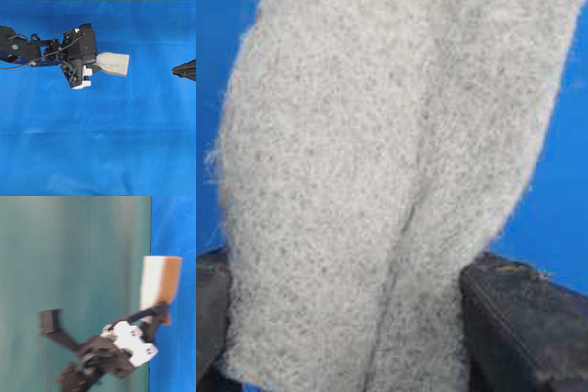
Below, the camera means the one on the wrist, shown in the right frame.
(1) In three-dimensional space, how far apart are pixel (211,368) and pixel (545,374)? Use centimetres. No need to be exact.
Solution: 6 cm
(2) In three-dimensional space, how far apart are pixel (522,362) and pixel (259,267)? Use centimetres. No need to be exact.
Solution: 5 cm
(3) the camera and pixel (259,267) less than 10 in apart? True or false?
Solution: true
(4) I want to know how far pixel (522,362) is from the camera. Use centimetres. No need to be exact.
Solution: 10 cm
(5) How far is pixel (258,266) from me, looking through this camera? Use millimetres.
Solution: 137 mm
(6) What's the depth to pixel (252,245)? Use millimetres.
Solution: 137 mm
